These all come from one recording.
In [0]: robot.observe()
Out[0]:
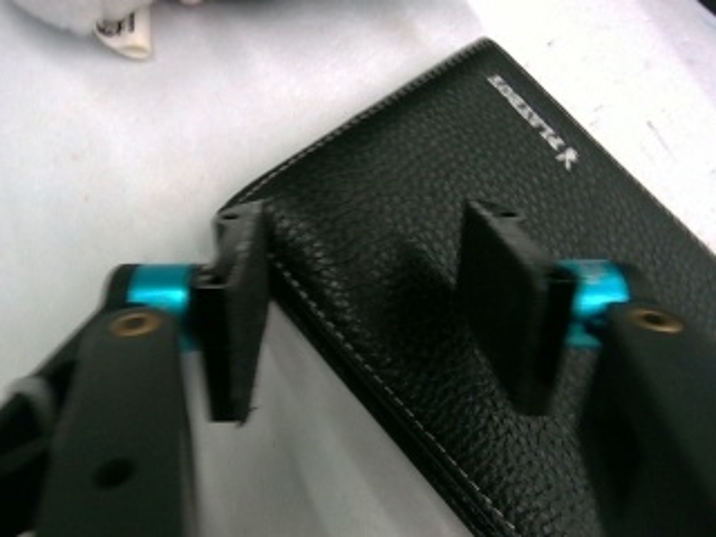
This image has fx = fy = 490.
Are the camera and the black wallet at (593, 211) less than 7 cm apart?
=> No.
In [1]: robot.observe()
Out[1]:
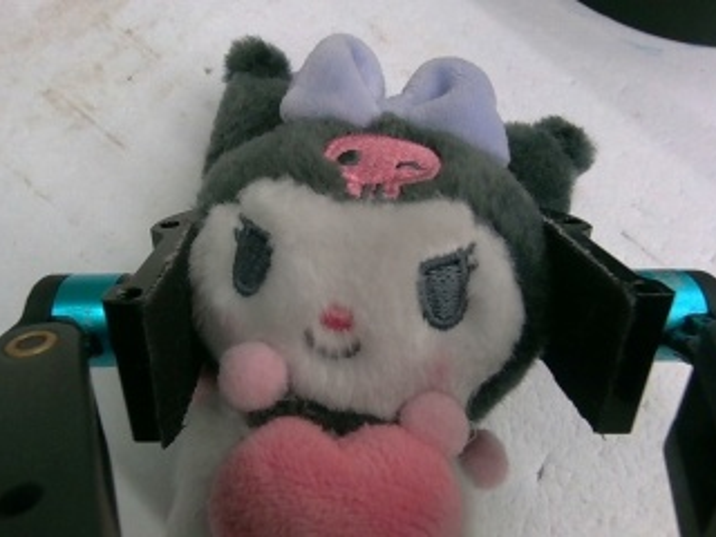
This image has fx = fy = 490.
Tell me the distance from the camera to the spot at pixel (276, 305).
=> Roughly 7.7 cm.
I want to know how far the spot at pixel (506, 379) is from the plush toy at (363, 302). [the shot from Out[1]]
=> Roughly 3.0 cm.
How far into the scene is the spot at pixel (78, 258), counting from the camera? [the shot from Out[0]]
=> Roughly 10.3 cm.
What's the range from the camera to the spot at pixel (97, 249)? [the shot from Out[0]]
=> Roughly 10.4 cm.
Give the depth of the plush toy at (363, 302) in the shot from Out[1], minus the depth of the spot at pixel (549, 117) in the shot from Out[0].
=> -6.8 cm.
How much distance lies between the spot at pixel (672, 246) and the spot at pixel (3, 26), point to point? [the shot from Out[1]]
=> Roughly 19.8 cm.
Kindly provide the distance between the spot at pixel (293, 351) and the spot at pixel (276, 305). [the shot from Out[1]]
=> Roughly 0.8 cm.
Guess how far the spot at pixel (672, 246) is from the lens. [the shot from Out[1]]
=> Roughly 14.1 cm.
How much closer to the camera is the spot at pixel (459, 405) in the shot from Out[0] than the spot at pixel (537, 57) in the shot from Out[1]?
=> 5.8 cm.
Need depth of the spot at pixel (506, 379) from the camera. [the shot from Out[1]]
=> Roughly 8.6 cm.
